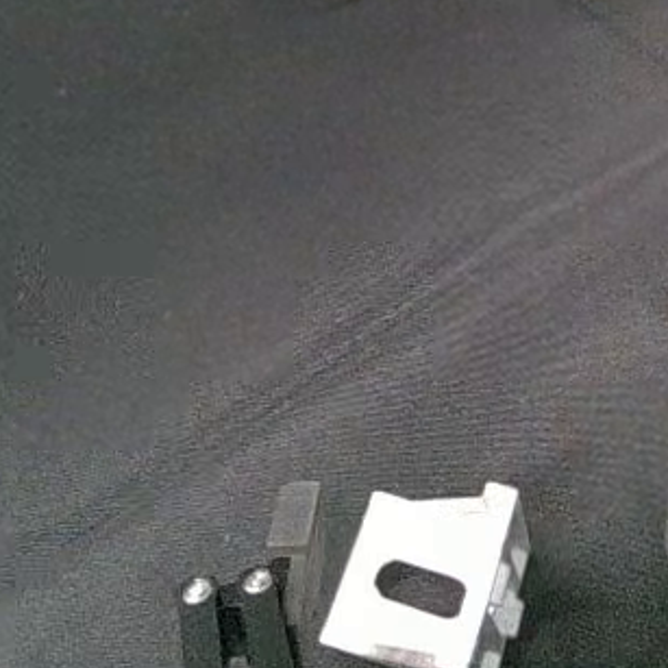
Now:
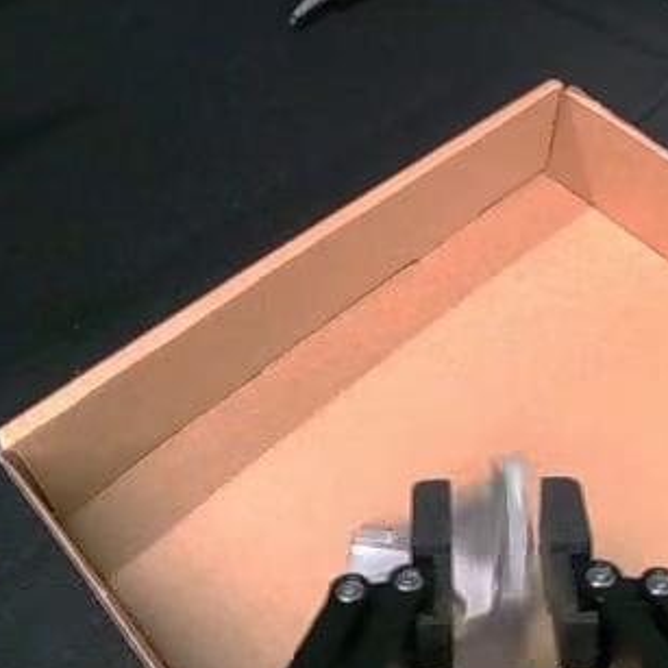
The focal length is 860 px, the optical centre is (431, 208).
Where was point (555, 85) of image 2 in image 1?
out of view
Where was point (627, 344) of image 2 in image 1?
out of view
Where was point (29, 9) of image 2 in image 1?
out of view
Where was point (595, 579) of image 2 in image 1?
on the gripper
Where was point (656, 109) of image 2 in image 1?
out of view
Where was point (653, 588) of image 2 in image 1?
on the gripper
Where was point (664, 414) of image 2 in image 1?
out of view
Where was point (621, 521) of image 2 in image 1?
out of view
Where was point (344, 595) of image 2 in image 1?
on the gripper
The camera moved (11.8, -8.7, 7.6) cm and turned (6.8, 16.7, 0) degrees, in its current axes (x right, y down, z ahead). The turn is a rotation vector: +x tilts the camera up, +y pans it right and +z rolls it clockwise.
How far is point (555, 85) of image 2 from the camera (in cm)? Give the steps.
Same point in image 1: out of view, so can't triangulate
Estimated depth ~ 29.0 cm
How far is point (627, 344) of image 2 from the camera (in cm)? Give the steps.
Same point in image 1: out of view, so can't triangulate
Estimated depth ~ 26.9 cm
